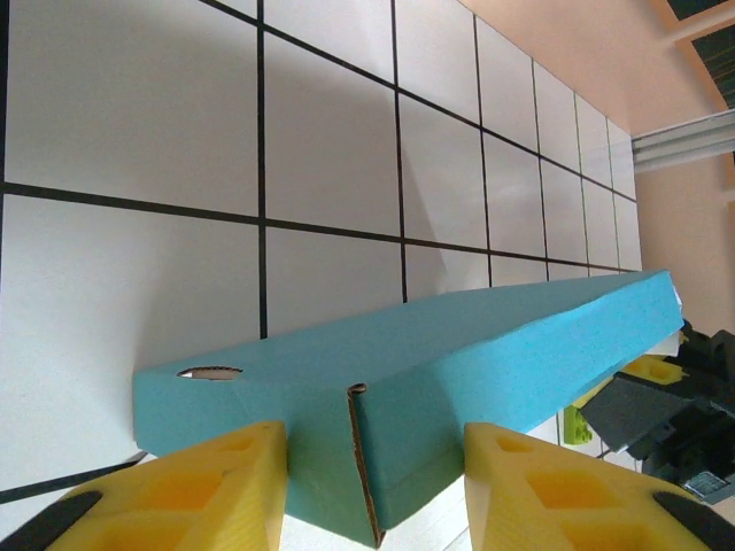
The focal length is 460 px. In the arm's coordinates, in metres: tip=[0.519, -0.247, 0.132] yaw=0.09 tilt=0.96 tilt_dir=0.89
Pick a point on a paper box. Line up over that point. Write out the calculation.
Paper box: pixel (376, 390)
Where the gripper would land: (372, 443)
Offset right in the picture ≈ -0.006 m
Offset up in the picture ≈ 0.012 m
Picture right, in the arm's axes = (cos(yaw), sin(yaw)) = (cos(0.09), sin(0.09)) = (0.996, 0.090)
Picture up, in the arm's axes = (-sin(yaw), cos(yaw)) = (-0.090, 0.996)
Move = offset right × picture right + offset up × picture up = -0.006 × (0.996, 0.090) + 0.012 × (-0.090, 0.996) = (-0.007, 0.011) m
Goal = tip + move = (0.519, -0.247) + (-0.007, 0.011) = (0.512, -0.236) m
Distance to move = √((-0.007)² + 0.011²) = 0.013 m
Lined up before the move (within 0.02 m)? 0.013 < 0.02, so yes
